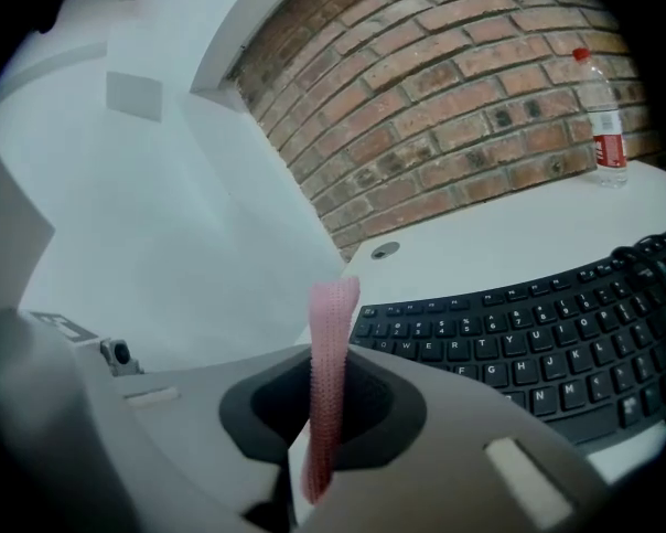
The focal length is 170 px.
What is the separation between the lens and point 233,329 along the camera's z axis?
1.030 feet

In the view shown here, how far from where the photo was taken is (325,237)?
1.712 ft

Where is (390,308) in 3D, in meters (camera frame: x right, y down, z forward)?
(0.060, 0.044, 0.166)

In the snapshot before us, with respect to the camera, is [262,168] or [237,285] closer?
[237,285]

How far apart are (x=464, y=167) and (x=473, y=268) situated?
0.236 meters

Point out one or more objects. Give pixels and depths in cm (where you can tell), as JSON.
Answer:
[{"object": "black keyboard", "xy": [528, 340]}, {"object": "pink cloth", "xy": [330, 351], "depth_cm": 7.9}, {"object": "plastic bottle", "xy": [605, 125]}]

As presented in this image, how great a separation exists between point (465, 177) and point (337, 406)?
422mm

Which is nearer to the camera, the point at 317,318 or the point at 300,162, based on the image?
the point at 317,318

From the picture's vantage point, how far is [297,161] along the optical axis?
0.420 metres

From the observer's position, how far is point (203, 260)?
28.9cm

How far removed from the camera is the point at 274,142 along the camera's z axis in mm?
411

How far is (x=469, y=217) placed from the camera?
0.267 m

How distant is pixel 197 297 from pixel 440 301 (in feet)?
1.300

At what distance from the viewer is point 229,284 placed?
0.320 meters

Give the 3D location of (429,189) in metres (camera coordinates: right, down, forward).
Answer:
(0.212, -0.169, 0.318)

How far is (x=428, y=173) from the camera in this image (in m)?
0.301

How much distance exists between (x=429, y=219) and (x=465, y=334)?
32.8 centimetres

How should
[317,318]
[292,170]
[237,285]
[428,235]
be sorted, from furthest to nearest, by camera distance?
1. [292,170]
2. [237,285]
3. [428,235]
4. [317,318]
